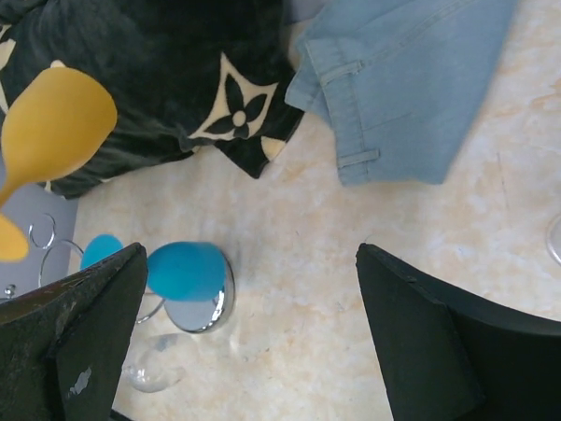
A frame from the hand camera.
Would cropping away the right half of this picture keep the pale blue denim cloth at pixel x=400, y=51 in view?
[a] yes
[b] no
-> b
After a quarter turn to the left, which edge would the yellow goblet be closer to, the bottom or top?
[a] top
[b] bottom
-> b
Which way should the pale blue denim cloth at pixel x=400, y=51 be pushed to move it toward the nearest side edge of the photo, right or left?
[a] left
[b] right
-> b
